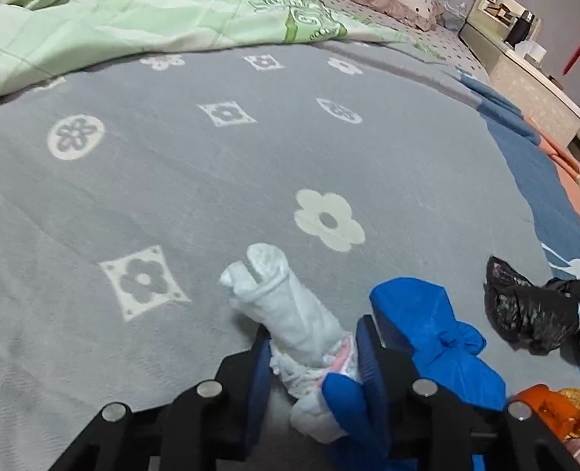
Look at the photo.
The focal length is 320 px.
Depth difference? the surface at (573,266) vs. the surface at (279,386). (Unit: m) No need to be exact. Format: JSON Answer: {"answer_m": 0.11}
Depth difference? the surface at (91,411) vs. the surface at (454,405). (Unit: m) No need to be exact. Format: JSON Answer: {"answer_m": 0.03}
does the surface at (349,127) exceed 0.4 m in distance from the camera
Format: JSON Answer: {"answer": false}
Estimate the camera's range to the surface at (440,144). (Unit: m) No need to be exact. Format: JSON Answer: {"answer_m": 0.30}
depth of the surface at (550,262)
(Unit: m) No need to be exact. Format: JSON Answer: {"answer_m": 0.23}
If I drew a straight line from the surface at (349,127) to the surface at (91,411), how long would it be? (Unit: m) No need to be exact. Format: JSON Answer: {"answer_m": 0.28}
